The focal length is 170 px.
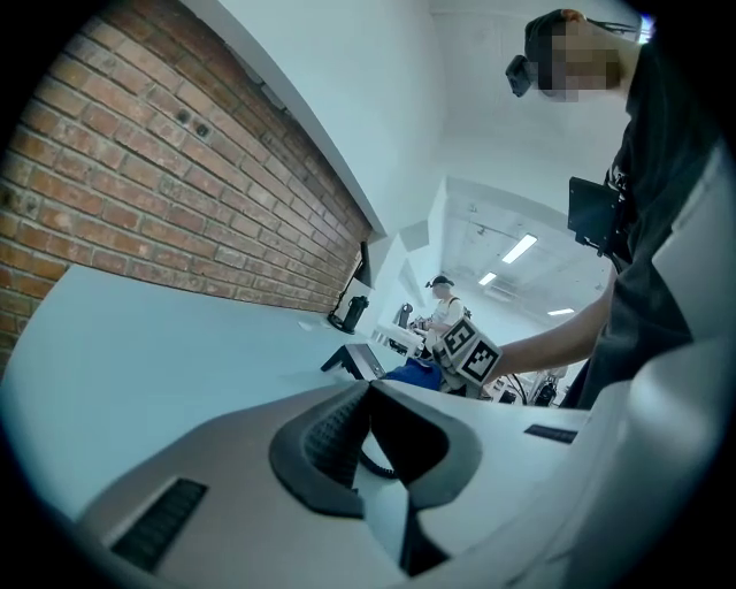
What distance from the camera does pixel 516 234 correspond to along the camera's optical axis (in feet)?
8.050

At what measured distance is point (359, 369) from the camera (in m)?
0.381

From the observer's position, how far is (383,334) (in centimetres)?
197.1

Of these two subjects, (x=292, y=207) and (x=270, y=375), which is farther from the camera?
(x=292, y=207)

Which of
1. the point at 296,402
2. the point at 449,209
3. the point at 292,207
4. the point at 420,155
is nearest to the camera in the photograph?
the point at 296,402

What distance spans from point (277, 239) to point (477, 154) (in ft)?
5.582

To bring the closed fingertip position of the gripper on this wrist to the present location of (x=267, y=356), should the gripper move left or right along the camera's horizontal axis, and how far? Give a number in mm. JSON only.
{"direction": "left", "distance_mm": 254}

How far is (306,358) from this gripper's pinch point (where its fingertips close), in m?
0.426

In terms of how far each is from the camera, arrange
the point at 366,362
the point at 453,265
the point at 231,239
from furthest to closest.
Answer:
1. the point at 453,265
2. the point at 231,239
3. the point at 366,362

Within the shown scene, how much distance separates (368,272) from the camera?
3.301 ft

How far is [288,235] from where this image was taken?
67.3cm

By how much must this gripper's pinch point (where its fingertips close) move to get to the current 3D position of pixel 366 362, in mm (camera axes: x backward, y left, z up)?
(-311, 12, -122)

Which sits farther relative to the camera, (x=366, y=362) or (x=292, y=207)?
(x=292, y=207)

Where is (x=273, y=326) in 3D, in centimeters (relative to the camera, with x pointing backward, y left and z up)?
(-55.1, 32.6, -11.3)

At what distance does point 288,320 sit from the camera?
2.230 ft

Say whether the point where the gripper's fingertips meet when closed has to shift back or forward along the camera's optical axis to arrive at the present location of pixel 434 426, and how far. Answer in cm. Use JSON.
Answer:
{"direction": "back", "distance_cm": 5.1}

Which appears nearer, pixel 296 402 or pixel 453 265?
pixel 296 402

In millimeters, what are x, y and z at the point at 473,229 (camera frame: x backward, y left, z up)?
(-3033, -2098, 1278)

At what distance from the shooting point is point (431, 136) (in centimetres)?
110.6

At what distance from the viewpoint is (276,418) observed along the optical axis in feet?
0.198

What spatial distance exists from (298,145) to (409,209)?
894 mm

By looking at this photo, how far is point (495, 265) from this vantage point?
3843 mm

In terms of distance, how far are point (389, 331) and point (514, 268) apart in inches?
150.16

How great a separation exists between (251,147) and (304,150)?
0.719ft

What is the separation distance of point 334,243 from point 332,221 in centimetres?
12.4

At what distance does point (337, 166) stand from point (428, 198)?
81.7cm

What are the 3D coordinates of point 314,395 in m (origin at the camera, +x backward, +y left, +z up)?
(-0.086, 0.029, -0.056)
